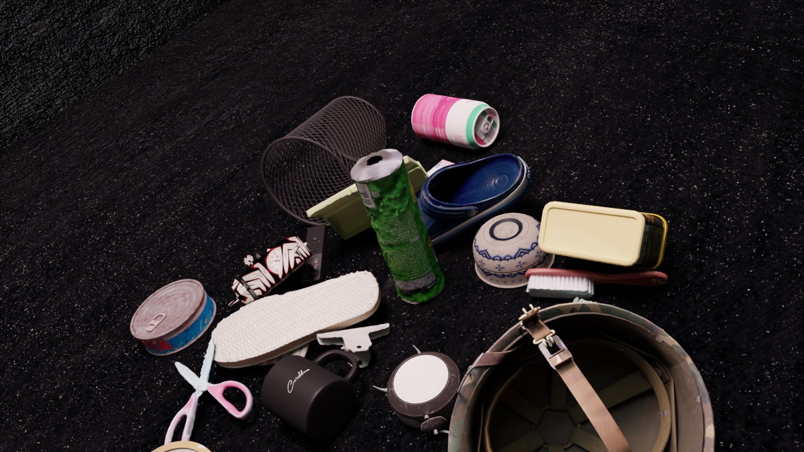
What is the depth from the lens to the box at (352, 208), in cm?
93.8
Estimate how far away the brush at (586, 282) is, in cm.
72.8
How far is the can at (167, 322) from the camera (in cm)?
95.7
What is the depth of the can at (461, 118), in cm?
110.7
